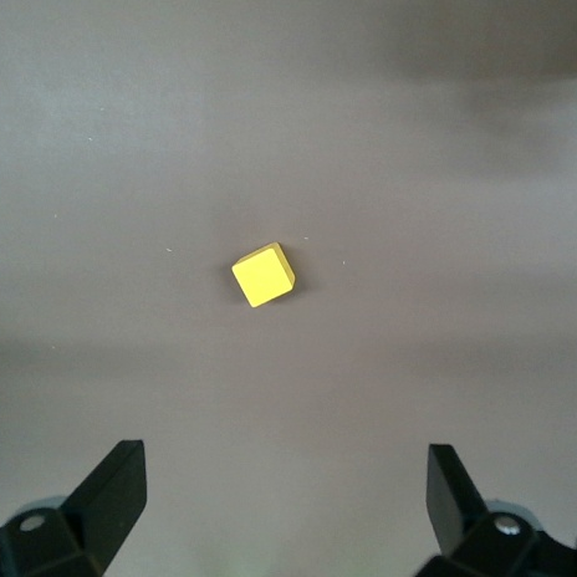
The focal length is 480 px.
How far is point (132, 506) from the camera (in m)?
0.138
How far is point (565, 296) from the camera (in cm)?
55.7
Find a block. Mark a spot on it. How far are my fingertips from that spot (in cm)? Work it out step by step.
Where the fingertips would meet: at (291, 455), depth ≈ 16.4 cm
Block: at (264, 277), depth ≈ 50.0 cm
Ahead = object depth − fingertip depth = 50.0 − 16.4 = 33.6 cm
Right of the fingertips ≈ -5.0 cm
Down from the fingertips ≈ -6.2 cm
Straight-line distance = √(ahead² + right² + down²) = √(33.6² + (-5.0)² + (-6.2)²) = 34.5 cm
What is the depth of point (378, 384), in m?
0.583
